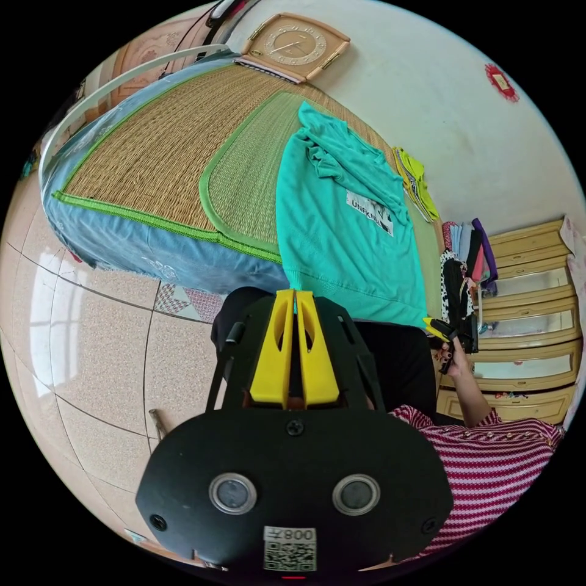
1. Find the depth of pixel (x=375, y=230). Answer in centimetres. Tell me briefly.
Pixel (x=375, y=230) sits 41.4cm from the camera.
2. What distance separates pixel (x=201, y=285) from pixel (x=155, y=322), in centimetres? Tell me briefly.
Pixel (x=201, y=285) and pixel (x=155, y=322) sit about 45.0cm from each other.
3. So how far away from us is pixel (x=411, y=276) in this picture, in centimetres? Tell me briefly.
From the viewpoint of this photo, pixel (x=411, y=276) is 48.2cm away.
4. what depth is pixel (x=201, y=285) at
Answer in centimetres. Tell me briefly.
The camera sees pixel (x=201, y=285) at a depth of 35.0cm.
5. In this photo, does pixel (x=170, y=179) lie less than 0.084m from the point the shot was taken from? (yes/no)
no
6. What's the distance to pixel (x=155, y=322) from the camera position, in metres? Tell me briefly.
From where the picture was taken, pixel (x=155, y=322) is about 0.567m away.
